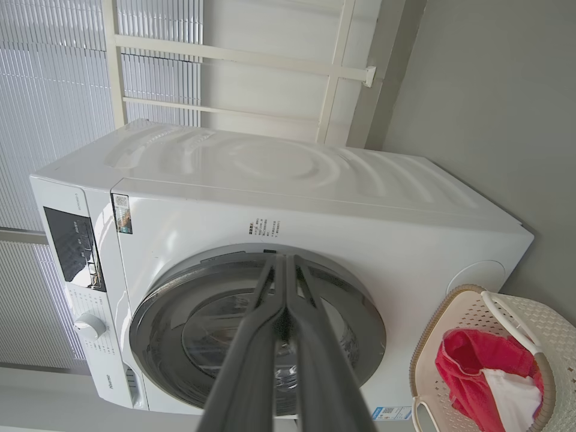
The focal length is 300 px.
Question: Estimate the real-world distance between the point seen at (468, 366) and the spot at (398, 165).
Answer: 430 millimetres

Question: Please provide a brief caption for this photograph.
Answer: Washing machine beside a laundry basket

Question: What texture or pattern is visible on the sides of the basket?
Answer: The sides of the basket are perforated with many small holes.

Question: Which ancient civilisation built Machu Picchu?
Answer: The Inca civilisation

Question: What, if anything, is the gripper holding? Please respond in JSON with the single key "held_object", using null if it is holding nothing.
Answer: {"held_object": null}

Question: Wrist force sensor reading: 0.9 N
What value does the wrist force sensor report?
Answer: 0.9 N

Question: checking depth order, the spot at (24, 168) or the spot at (484, 284) nearer the camera?
Answer: The spot at (484, 284)

Question: Give the depth of the door seen at (162, 311) relative to the camera.
Answer: 482 millimetres

Question: How far is the spot at (197, 47) from the door seen at (162, 311)?
Answer: 963 millimetres

